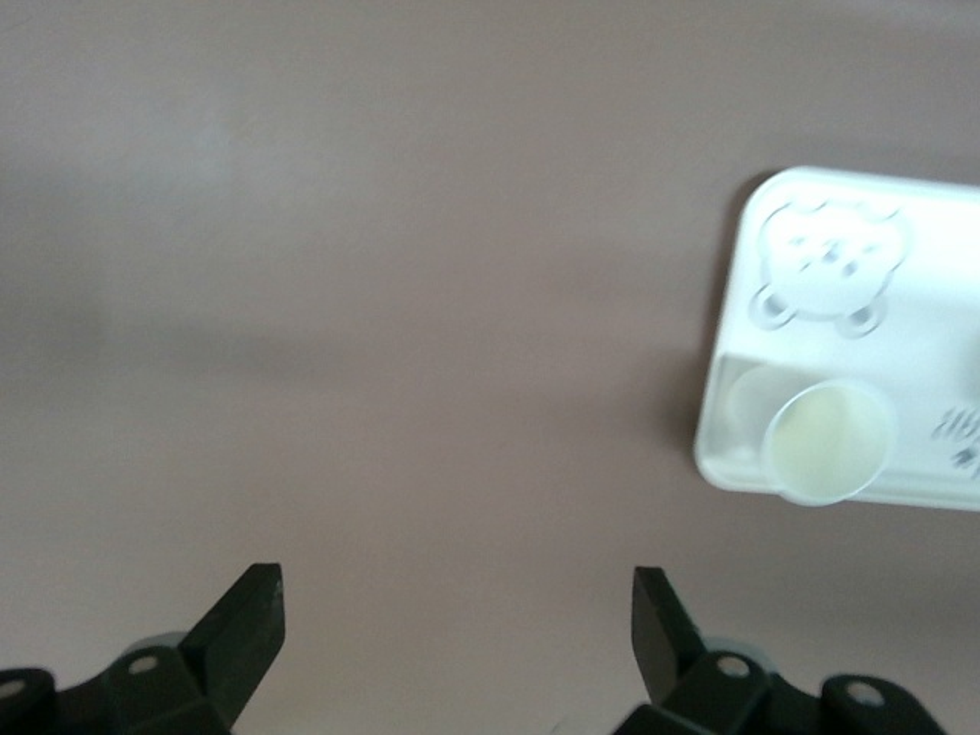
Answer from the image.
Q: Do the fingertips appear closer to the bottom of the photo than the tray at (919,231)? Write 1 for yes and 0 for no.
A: 1
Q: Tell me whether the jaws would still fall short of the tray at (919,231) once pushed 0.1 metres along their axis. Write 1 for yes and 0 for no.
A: 1
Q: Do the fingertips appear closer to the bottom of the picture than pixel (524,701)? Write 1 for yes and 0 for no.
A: 0
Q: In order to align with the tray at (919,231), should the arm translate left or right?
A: right
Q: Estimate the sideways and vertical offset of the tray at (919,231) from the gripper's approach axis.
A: 0.294 metres to the right, 0.137 metres up
